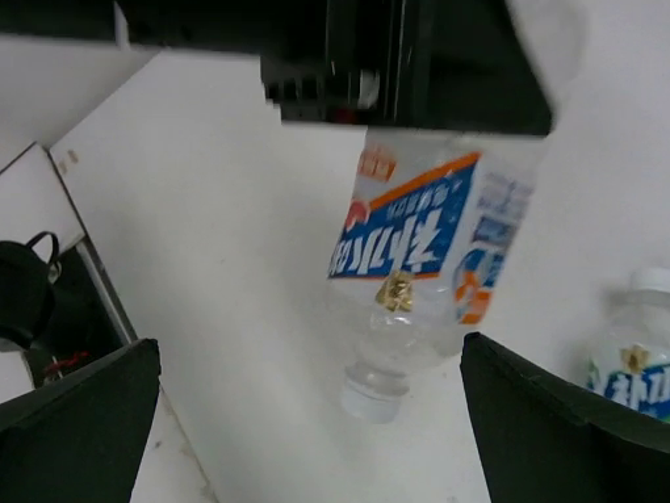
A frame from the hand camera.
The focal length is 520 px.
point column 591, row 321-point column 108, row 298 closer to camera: point column 591, row 321
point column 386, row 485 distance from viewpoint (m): 0.382
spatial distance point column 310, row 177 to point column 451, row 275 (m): 0.330
